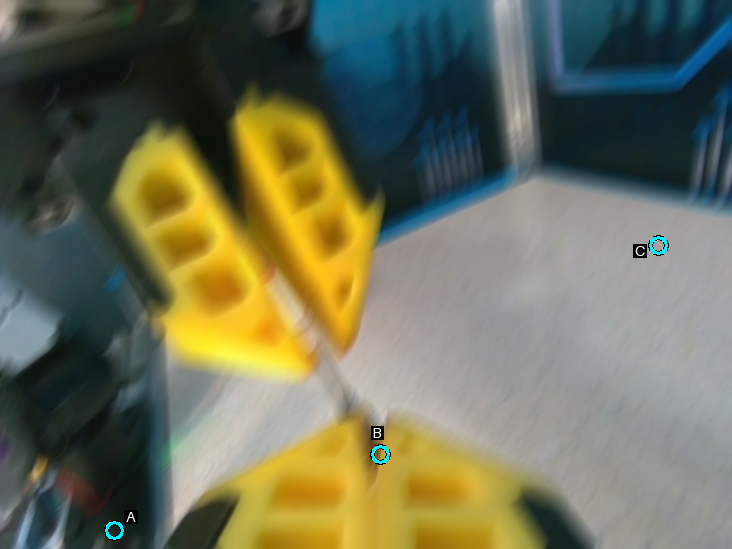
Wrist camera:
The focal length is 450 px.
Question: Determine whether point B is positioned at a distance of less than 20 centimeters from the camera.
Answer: Yes.

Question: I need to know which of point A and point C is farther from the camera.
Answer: point C

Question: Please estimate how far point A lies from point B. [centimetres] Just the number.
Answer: 38.9

